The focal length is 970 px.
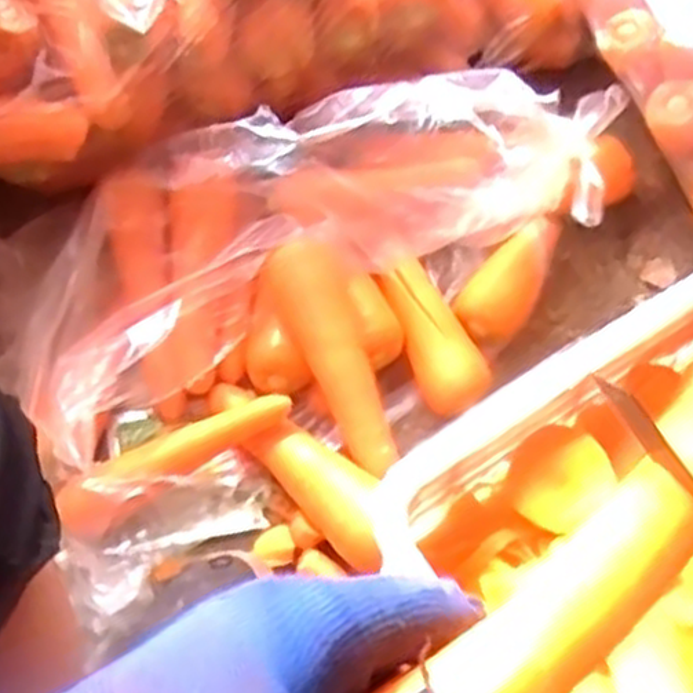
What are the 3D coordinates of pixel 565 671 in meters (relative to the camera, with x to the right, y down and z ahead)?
(0.058, 0.087, 0.268)

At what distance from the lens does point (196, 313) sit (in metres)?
0.733

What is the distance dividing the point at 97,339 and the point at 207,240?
114mm

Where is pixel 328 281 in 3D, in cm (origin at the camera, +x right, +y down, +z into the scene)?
(-1.3, -4.7, 70.3)

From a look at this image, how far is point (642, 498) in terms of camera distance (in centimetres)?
29.6

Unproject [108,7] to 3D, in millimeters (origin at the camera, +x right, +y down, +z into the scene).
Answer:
(-169, -240, 672)

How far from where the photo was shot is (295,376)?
74.3 centimetres

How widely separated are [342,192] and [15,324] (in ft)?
0.933

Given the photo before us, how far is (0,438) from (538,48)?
2.040 ft

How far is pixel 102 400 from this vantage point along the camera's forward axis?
26.44 inches

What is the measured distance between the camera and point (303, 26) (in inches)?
28.98

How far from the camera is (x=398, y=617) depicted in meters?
0.264

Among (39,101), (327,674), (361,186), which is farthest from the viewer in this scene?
(361,186)

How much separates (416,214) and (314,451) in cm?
20.6

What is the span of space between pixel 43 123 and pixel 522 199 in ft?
1.196

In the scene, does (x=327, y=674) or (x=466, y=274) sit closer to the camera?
(x=327, y=674)

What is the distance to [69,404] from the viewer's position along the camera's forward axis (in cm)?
66.8

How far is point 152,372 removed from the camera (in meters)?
0.682

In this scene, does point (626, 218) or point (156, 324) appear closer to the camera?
point (156, 324)

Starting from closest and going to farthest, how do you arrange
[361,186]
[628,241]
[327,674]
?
[327,674], [361,186], [628,241]

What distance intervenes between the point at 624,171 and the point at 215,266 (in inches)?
14.27

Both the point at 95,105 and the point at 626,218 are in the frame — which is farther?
the point at 626,218

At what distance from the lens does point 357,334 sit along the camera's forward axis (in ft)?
2.340
